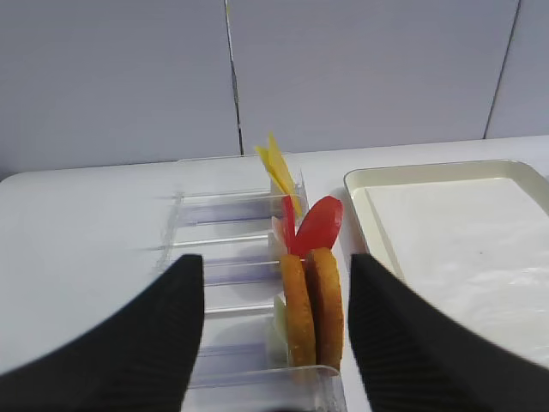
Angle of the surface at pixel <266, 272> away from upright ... 88 degrees
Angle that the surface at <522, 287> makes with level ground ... 0 degrees
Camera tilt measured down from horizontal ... 34 degrees
